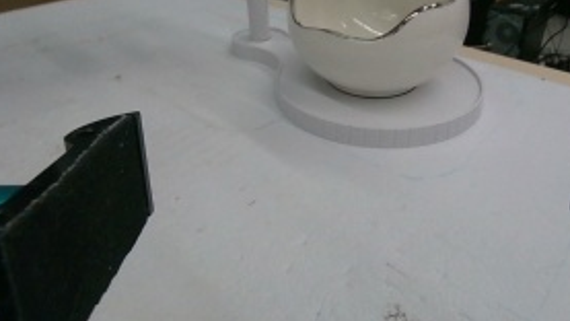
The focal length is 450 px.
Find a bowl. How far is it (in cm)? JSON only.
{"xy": [381, 1], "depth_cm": 37.8}
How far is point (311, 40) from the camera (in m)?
0.311
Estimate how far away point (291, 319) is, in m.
0.190
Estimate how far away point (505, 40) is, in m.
1.663
